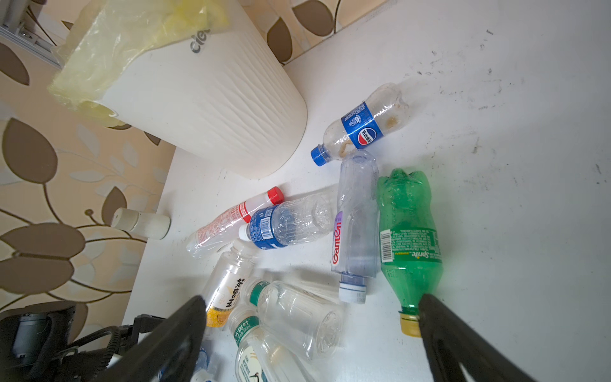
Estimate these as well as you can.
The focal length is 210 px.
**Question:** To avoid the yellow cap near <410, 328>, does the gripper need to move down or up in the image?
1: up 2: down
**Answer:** 1: up

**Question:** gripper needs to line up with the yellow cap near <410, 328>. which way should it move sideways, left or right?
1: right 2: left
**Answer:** 1: right

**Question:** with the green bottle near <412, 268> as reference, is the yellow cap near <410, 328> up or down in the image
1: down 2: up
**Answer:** 1: down

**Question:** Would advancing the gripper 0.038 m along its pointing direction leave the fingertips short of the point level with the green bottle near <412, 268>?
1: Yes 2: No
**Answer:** 1: Yes

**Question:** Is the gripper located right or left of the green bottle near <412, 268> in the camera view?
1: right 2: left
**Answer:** 2: left

